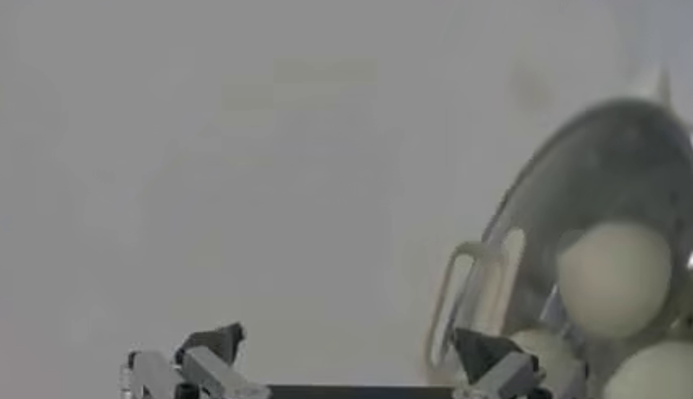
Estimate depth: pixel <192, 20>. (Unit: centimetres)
71.5 centimetres
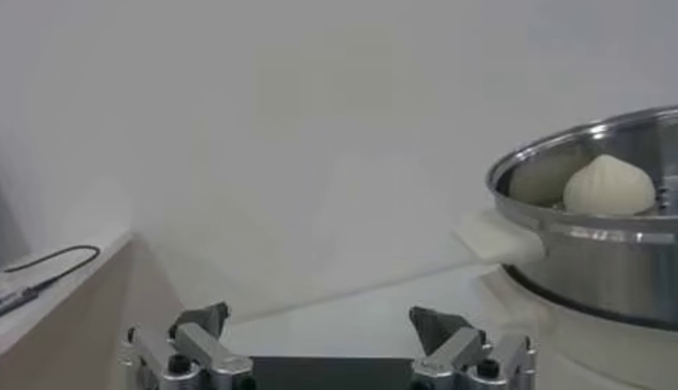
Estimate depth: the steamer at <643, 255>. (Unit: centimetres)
29.4 centimetres
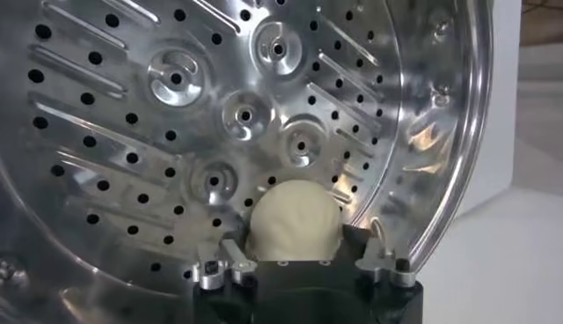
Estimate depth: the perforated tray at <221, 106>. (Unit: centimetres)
19.6 centimetres
